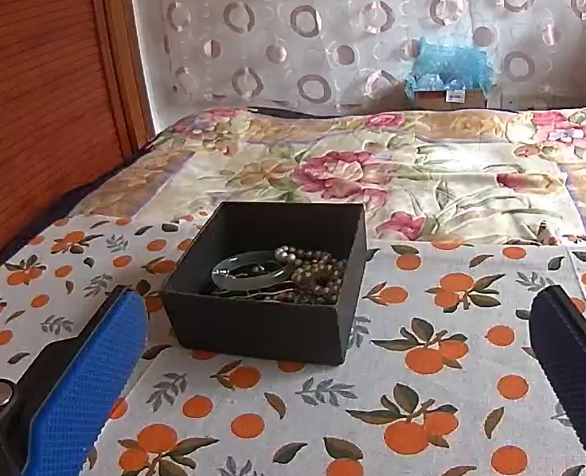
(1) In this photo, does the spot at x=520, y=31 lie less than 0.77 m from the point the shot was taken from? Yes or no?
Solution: No
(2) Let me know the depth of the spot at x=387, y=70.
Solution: 2.07 m
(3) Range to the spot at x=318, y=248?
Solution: 0.42 m
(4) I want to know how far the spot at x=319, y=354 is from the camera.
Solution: 0.33 m
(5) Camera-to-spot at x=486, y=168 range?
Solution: 1.14 m
